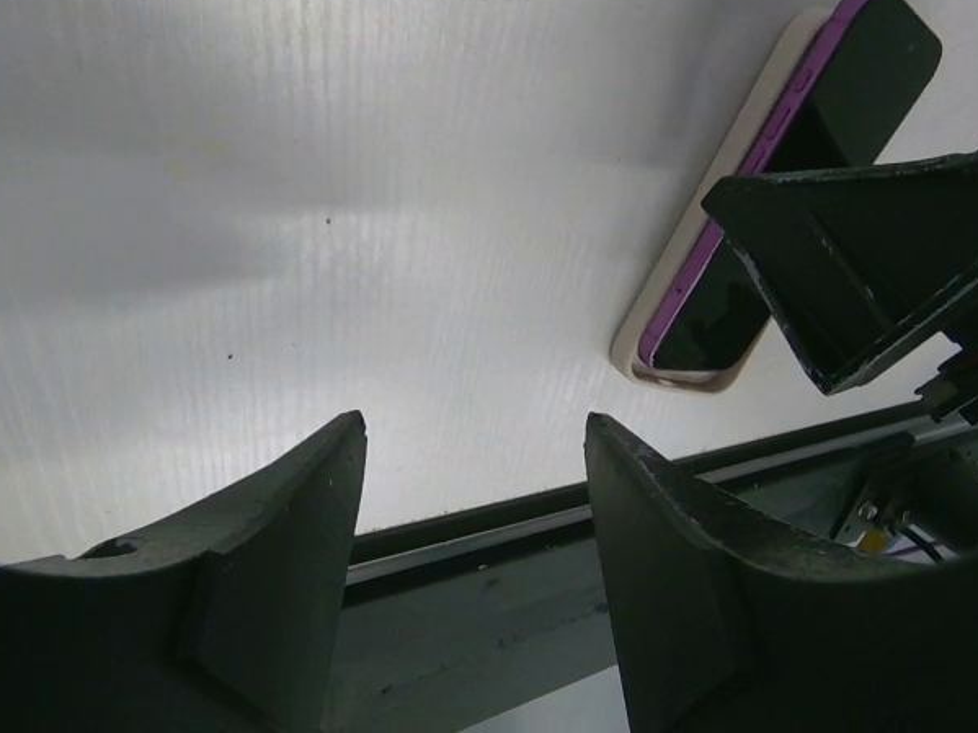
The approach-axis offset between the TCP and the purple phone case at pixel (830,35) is 5.0 in.
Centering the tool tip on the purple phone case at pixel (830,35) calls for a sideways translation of 4.5 in right.
